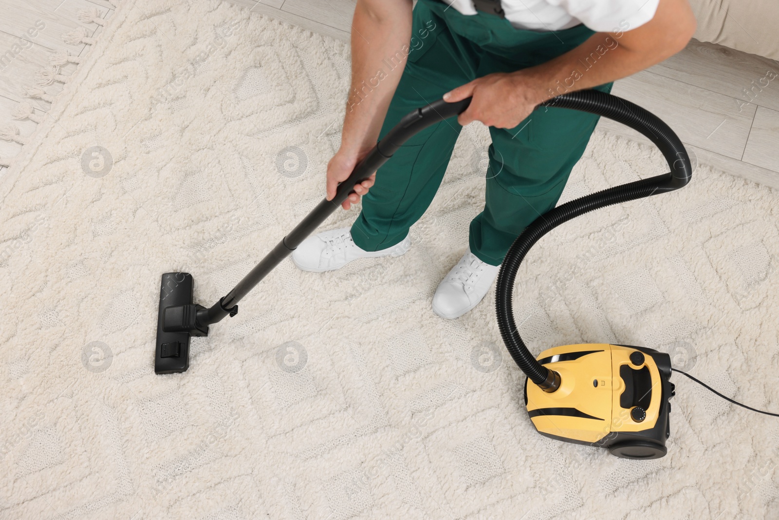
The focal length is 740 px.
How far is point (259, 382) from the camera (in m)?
1.860
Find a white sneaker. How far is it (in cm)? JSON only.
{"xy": [337, 251], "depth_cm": 193.0}
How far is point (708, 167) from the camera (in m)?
2.128
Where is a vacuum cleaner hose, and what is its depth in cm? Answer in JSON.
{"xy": [582, 207], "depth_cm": 154.3}
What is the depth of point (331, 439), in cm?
182.0
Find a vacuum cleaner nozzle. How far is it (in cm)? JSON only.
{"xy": [175, 323], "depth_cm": 182.0}
